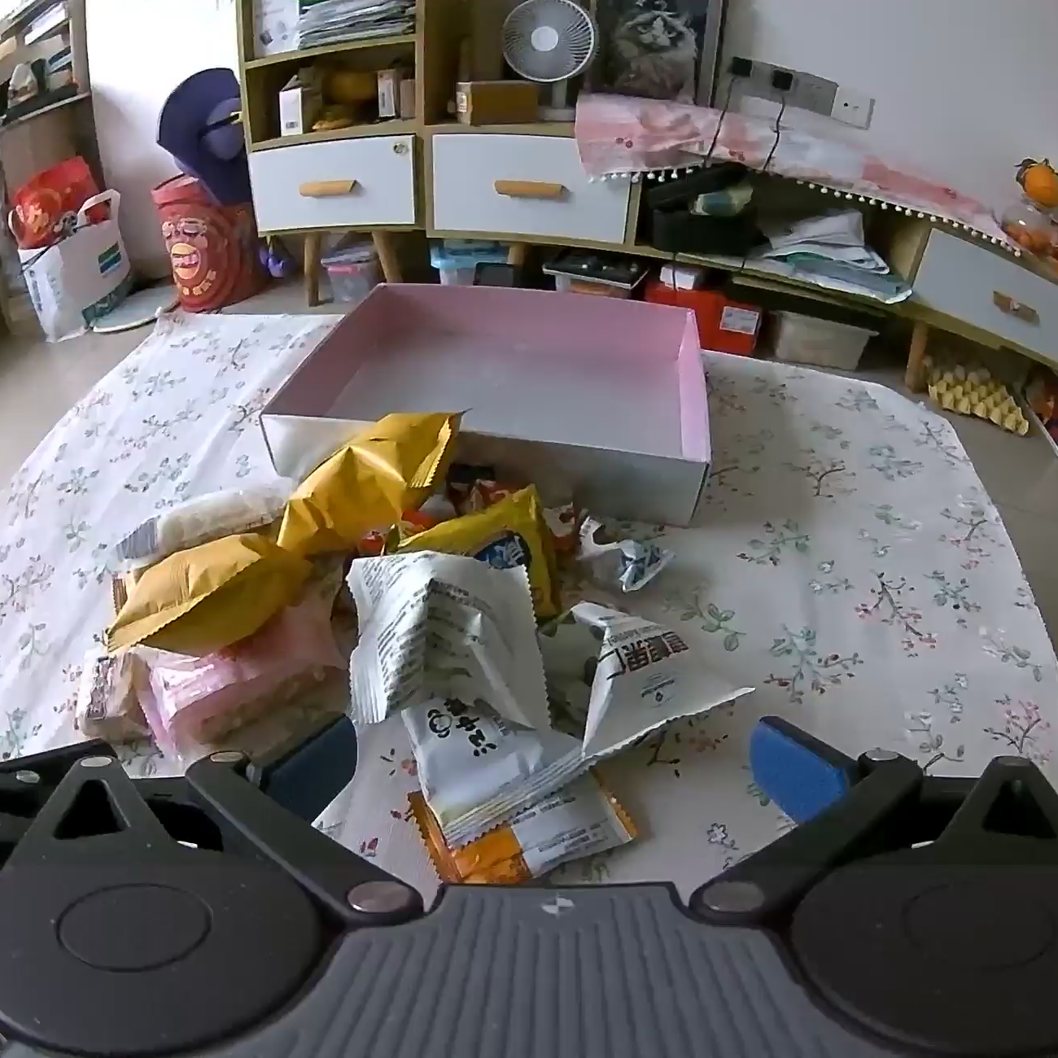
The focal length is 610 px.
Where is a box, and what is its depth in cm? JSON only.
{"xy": [582, 398], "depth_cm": 40.2}
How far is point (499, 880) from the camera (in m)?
0.19
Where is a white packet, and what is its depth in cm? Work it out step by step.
Position in the image: (446, 626)
Edges: (358, 640), (536, 640)
Size in the image = 536 - 358 = 178 px
Real size ≈ 6.3 cm
Depth = focal length * real size / size in the image = 610 * 6.3 / 178 = 21.6 cm
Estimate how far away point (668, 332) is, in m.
0.43
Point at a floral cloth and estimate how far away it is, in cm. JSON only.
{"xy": [844, 570], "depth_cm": 31.6}
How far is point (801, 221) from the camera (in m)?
0.92
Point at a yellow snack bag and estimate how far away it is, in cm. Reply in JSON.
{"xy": [207, 596], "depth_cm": 18.4}
